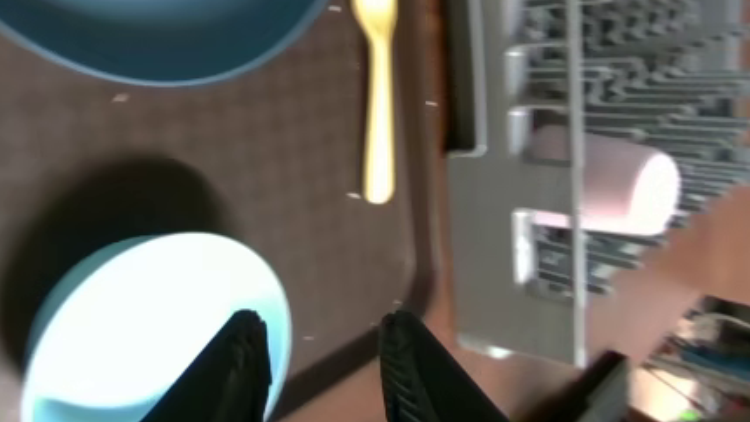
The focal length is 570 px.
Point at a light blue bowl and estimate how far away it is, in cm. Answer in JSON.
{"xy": [145, 300], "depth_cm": 27.4}
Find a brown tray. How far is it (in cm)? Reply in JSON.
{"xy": [37, 163], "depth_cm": 24.4}
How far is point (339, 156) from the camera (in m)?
0.355
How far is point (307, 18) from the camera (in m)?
0.267
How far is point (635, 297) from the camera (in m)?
0.680
